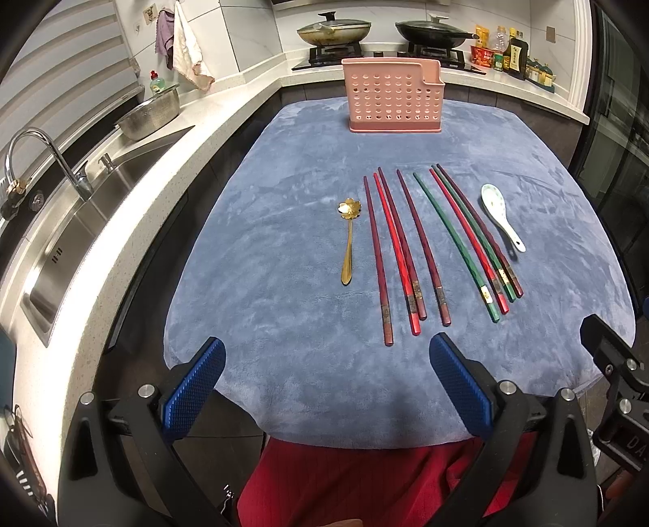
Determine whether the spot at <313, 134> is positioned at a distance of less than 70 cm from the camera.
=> yes
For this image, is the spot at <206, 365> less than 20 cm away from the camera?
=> yes
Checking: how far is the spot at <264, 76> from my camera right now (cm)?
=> Somewhere near 74.8 cm.
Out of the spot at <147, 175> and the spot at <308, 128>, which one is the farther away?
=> The spot at <308, 128>, by depth.
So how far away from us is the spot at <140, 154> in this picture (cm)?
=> Its depth is about 52.1 cm.
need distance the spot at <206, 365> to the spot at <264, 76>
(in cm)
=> roughly 103.0 cm
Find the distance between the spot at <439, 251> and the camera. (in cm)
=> Its depth is about 25.7 cm.
